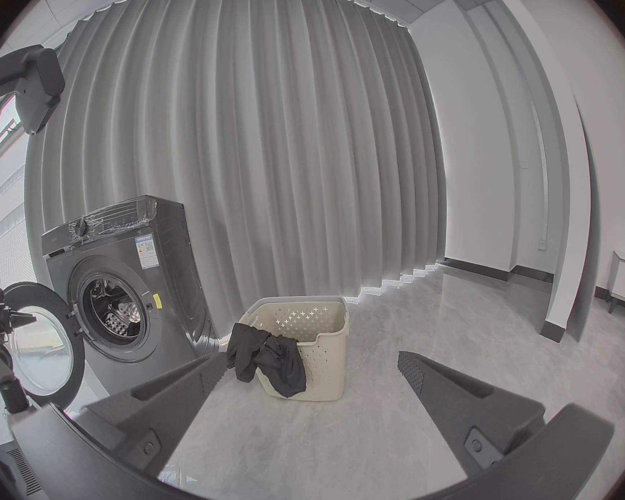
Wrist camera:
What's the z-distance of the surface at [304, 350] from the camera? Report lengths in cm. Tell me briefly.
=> In camera coordinates, the surface at [304, 350] has a depth of 52.8 cm.
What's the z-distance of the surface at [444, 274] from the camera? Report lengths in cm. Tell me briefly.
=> In camera coordinates, the surface at [444, 274] has a depth of 160.9 cm.
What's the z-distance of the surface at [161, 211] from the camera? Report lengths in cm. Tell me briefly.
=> In camera coordinates, the surface at [161, 211] has a depth of 57.1 cm.
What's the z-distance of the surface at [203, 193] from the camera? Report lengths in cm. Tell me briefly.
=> In camera coordinates, the surface at [203, 193] has a depth of 93.8 cm.
